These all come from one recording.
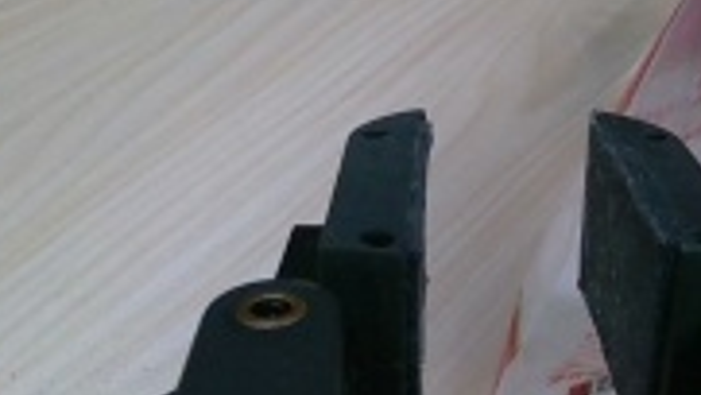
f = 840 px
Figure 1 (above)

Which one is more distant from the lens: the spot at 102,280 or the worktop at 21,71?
The worktop at 21,71.
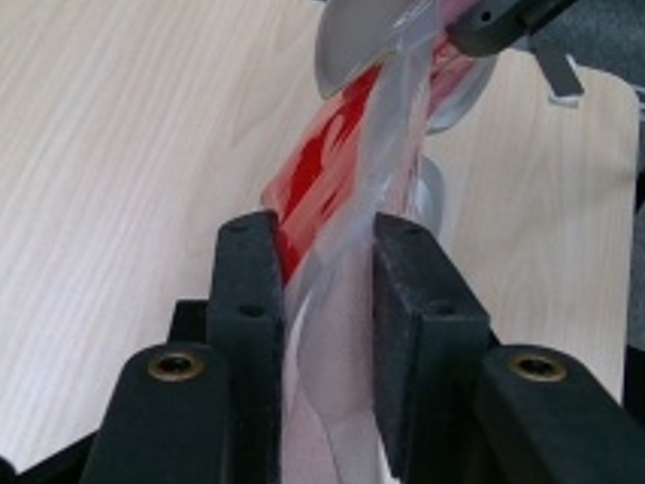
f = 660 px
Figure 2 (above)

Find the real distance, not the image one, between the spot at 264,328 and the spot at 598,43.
1448 mm.
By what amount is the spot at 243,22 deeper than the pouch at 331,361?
375 mm.
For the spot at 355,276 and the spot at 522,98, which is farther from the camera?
The spot at 522,98.
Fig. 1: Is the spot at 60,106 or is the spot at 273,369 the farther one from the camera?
The spot at 60,106.
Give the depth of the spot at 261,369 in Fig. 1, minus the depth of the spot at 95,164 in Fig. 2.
-342 mm.
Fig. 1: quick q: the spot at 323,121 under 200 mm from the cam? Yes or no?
No.
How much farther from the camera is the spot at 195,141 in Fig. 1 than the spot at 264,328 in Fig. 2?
239 mm.
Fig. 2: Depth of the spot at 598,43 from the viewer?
1359 mm.
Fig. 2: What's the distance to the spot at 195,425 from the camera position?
65 mm.
